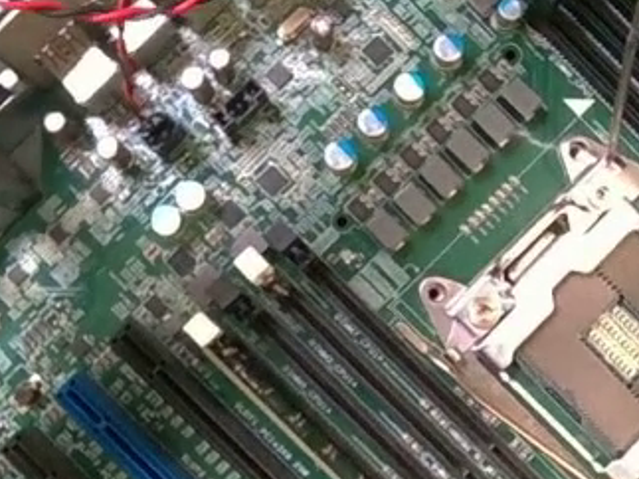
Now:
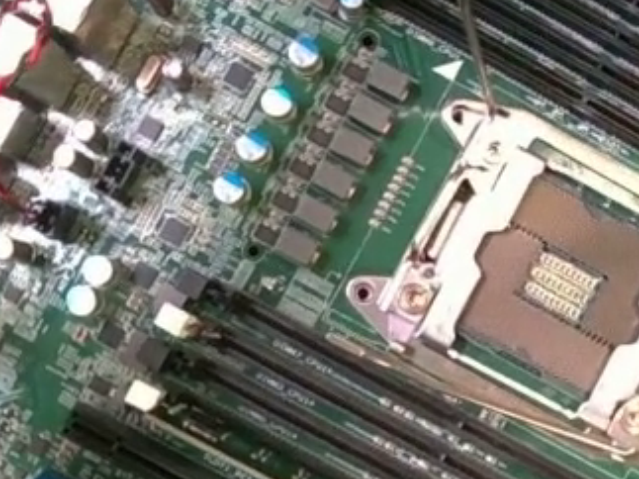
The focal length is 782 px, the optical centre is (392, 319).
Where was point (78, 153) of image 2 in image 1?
[205, 79]
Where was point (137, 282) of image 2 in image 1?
[222, 218]
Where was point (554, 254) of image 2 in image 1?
[628, 310]
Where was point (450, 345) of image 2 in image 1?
[504, 367]
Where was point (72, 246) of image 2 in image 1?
[170, 165]
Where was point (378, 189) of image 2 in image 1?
[479, 198]
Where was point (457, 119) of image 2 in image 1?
[573, 155]
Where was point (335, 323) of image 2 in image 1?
[399, 314]
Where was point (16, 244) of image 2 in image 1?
[120, 147]
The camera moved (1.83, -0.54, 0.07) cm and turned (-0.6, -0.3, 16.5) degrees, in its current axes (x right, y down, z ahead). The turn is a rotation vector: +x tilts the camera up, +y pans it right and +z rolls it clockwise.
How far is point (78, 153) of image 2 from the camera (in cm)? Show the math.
Match in image 1: (205, 79)
Lens distortion: small
Corrected for the turn = (205, 79) rotated by (0.6, 0.3, -16.5) degrees = (147, 133)
Parallax in x = 147 - 78 = 69 px
Pixels from centre = 147 - 392 = -245 px
Depth = (focal length * move right - pixels from centre * move ahead) / parallax = (782 * 1.83 - (-245) * 0.07) / 69 = (1431.06 - (-17.15)) / 69 = 1448.21 / 69 = 21.0 cm
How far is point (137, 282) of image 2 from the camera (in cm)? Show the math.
Match in image 1: (222, 218)
Lens distortion: small
Corrected for the turn = (222, 218) rotated by (0.6, 0.3, -16.5) degrees = (203, 262)
Parallax in x = 203 - 137 = 66 px
Pixels from centre = 203 - 392 = -189 px
Depth = (focal length * move right - pixels from centre * move ahead) / parallax = (782 * 1.83 - (-189) * 0.07) / 66 = (1431.06 - (-13.23)) / 66 = 1444.29 / 66 = 21.9 cm
